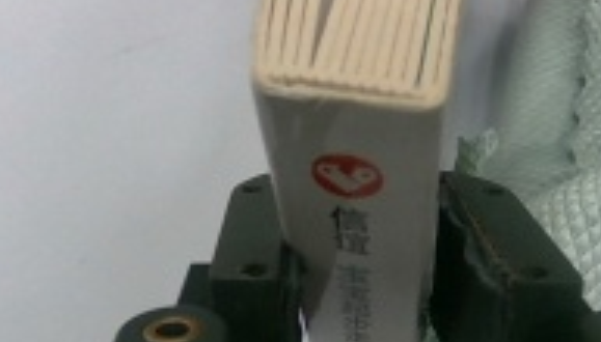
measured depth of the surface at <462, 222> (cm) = 9.4
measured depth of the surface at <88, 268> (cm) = 19.6
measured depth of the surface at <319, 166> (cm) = 7.3
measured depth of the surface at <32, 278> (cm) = 19.6
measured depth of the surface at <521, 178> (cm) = 18.3
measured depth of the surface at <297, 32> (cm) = 6.7
